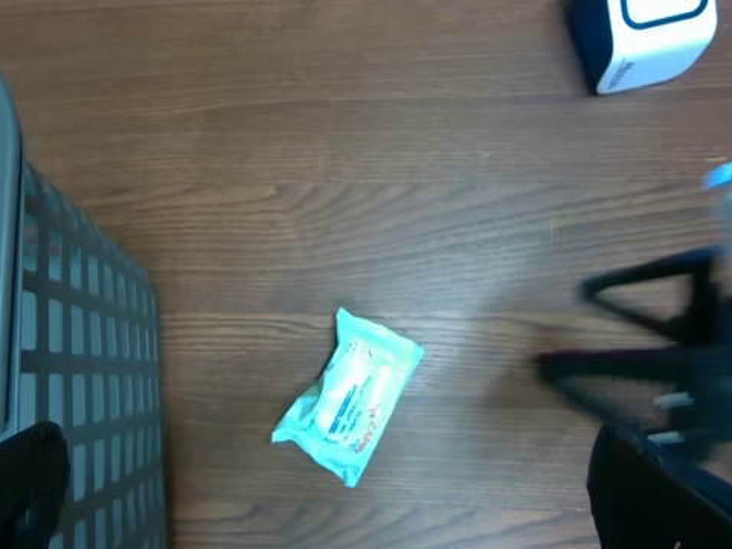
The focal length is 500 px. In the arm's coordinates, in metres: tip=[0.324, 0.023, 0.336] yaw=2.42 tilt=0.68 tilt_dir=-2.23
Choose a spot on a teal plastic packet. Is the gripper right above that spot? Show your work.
Teal plastic packet: at (334, 421)
Where the gripper would land: (336, 402)
Offset right in the image ≈ -0.001 m
Offset up in the image ≈ -0.014 m
Image right, in the arm's axes = (cos(yaw), sin(yaw)) = (cos(2.42), sin(2.42)) = (-0.751, 0.661)
Image up, in the arm's axes = (-sin(yaw), cos(yaw)) = (-0.661, -0.751)
Move = offset right × image right + offset up × image up = -0.001 × (-0.751, 0.661) + (-0.014) × (-0.661, -0.751) = (0.010, 0.010) m
Goal = tip + move = (0.324, 0.023) + (0.010, 0.010) = (0.334, 0.033) m
Distance to move = √(0.010² + 0.010²) = 0.014 m
Lined up (within 0.02 m)? 0.014 < 0.02, so yes
